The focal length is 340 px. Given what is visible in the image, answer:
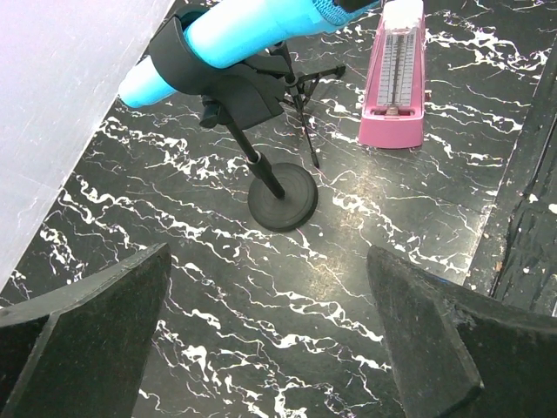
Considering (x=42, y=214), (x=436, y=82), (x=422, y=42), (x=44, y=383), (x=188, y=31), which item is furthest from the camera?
(x=42, y=214)

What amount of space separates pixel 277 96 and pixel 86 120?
0.555 m

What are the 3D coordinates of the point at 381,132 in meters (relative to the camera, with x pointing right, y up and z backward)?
(0.156, 0.113, -0.485)

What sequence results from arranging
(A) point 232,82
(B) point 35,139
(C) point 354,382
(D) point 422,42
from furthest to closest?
(B) point 35,139, (C) point 354,382, (D) point 422,42, (A) point 232,82

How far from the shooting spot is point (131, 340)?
0.111 metres

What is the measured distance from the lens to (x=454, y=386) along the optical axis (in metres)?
0.079

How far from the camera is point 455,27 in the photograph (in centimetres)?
54.2

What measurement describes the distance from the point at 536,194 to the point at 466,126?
0.428 ft

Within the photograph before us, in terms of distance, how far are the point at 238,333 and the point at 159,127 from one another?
0.403 meters

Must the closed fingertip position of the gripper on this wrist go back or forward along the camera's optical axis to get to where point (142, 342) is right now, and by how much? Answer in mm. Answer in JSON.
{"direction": "back", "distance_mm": 29}

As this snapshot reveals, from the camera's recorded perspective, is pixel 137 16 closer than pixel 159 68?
No

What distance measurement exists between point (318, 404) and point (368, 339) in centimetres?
10.7

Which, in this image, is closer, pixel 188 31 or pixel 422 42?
pixel 188 31

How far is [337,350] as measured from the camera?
0.454 meters

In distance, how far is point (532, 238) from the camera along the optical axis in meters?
0.435

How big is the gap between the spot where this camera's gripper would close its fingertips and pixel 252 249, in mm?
380

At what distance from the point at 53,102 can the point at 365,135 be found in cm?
54.3

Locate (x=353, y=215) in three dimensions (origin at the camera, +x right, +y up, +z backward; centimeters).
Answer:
(12.0, -0.5, -50.0)

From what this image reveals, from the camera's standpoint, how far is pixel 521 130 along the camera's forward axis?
1.555 ft

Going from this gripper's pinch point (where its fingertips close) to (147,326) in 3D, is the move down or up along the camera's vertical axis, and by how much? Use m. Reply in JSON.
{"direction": "down", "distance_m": 0.024}

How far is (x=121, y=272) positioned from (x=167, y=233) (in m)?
0.485

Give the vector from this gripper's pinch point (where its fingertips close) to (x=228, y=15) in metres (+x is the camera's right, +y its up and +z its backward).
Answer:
(-0.023, 0.130, -0.043)

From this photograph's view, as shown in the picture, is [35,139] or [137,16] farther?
[137,16]

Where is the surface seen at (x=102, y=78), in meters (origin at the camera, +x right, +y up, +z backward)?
(-0.334, 0.261, -0.663)

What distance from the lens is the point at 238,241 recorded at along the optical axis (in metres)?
0.537

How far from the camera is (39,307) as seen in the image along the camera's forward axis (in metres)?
0.078

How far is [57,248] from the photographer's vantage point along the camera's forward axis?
62.8 centimetres
